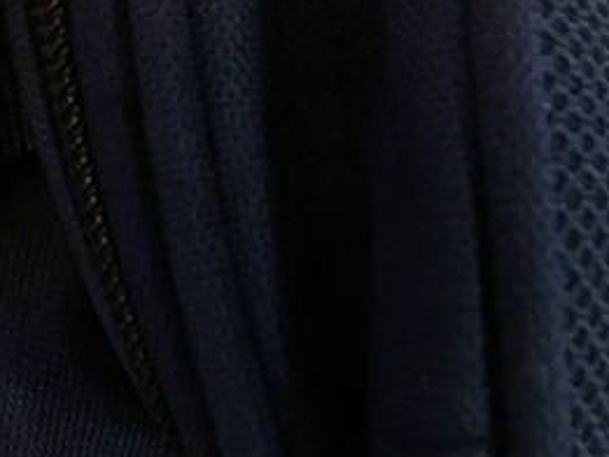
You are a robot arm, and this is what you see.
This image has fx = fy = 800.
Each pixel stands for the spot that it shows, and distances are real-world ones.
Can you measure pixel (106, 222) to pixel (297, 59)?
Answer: Roughly 0.020 m.
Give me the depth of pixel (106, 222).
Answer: Looks like 0.064 m.
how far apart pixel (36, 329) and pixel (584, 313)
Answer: They're about 0.053 m apart.
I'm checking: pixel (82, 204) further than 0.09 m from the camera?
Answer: no
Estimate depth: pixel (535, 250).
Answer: I'd estimate 0.056 m.
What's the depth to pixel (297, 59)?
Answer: The camera is 0.065 m from pixel (297, 59).
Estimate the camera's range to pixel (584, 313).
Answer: It's 0.057 m away.
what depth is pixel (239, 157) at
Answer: Around 0.061 m.
